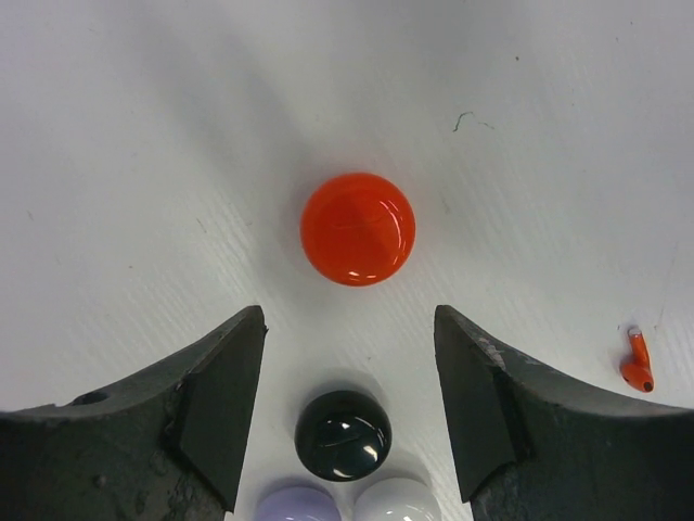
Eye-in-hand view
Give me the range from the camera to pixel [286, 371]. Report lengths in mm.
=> Roughly 213 millimetres.
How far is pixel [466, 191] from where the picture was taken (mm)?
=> Roughly 191 millimetres.
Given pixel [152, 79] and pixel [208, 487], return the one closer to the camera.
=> Pixel [208, 487].
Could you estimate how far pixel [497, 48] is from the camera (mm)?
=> Roughly 174 millimetres.
